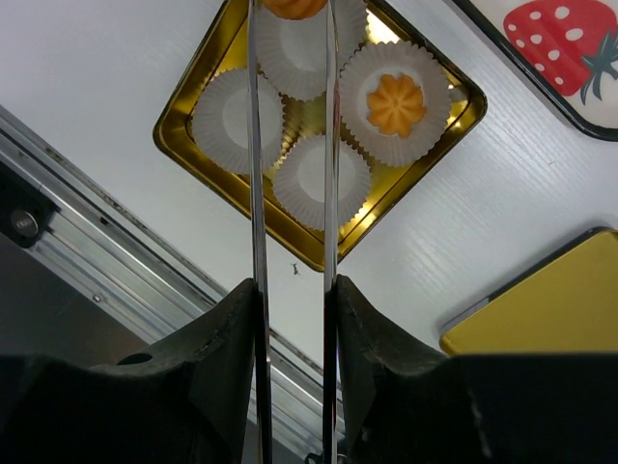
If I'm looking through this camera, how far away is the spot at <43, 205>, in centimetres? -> approx. 38.6 centimetres
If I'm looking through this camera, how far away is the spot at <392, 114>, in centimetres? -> approx. 27.8 centimetres
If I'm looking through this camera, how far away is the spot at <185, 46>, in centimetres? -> approx. 30.2 centimetres
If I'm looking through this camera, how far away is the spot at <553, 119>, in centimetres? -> approx. 27.3 centimetres
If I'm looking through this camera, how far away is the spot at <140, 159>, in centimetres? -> approx. 35.1 centimetres
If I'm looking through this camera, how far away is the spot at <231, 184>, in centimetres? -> approx. 30.8 centimetres
